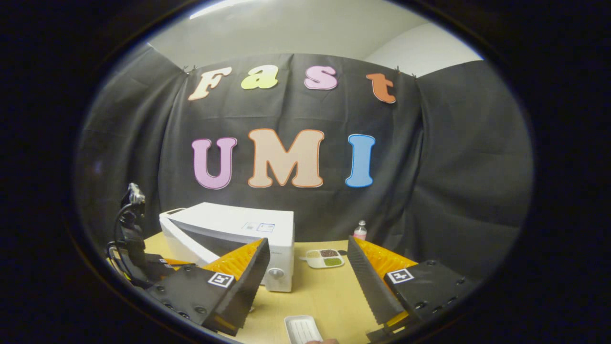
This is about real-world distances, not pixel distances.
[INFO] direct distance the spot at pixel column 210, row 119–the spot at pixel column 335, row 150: 744 millimeters
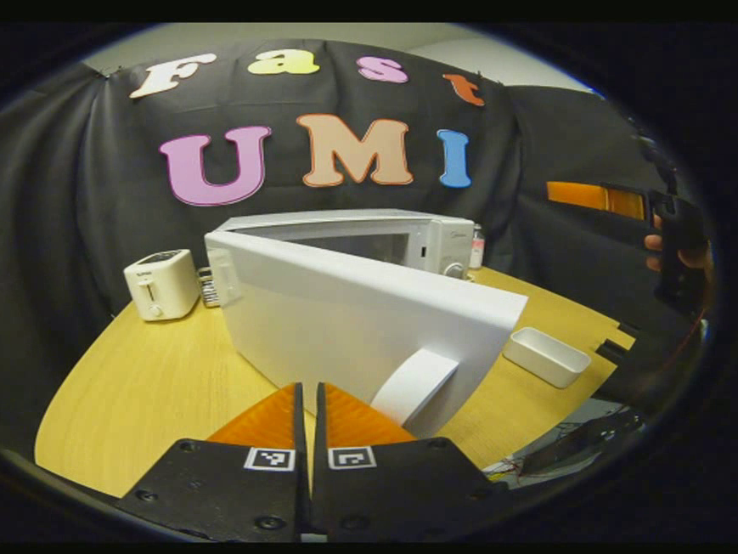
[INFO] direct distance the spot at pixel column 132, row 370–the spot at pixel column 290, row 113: 796 millimeters
